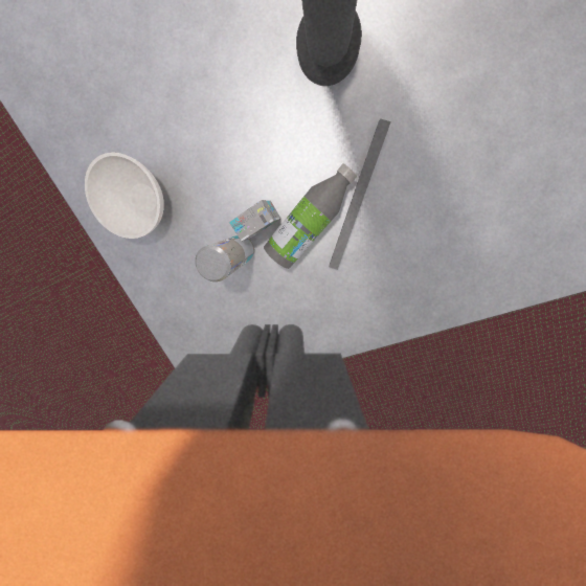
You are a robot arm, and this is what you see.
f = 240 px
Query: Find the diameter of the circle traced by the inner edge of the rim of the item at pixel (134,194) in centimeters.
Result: 12.5
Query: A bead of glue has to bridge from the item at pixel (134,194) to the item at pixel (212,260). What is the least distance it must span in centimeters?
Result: 11.0
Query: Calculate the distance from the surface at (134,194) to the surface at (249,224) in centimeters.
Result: 25.2
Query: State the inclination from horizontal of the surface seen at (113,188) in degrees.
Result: 47
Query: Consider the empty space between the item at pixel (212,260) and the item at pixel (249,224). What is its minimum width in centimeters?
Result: 0.7
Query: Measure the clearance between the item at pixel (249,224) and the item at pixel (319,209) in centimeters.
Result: 0.9
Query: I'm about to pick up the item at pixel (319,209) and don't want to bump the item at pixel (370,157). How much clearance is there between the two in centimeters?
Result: 1.3
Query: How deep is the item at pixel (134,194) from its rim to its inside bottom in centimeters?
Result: 5.1
